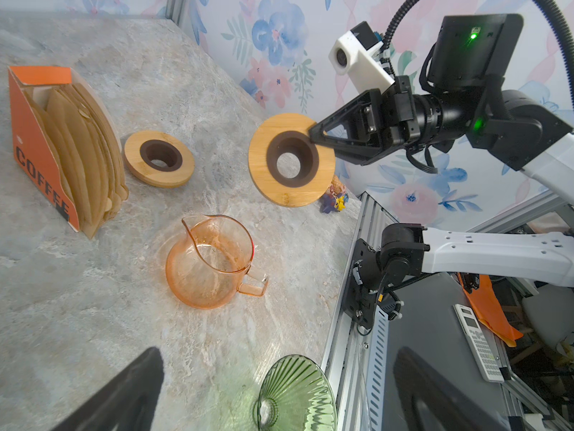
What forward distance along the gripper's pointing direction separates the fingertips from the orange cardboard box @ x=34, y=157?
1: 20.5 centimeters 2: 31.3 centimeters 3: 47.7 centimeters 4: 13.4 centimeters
1
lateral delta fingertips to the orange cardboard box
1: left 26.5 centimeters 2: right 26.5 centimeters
1
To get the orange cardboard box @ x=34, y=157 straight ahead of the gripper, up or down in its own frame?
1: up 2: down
1
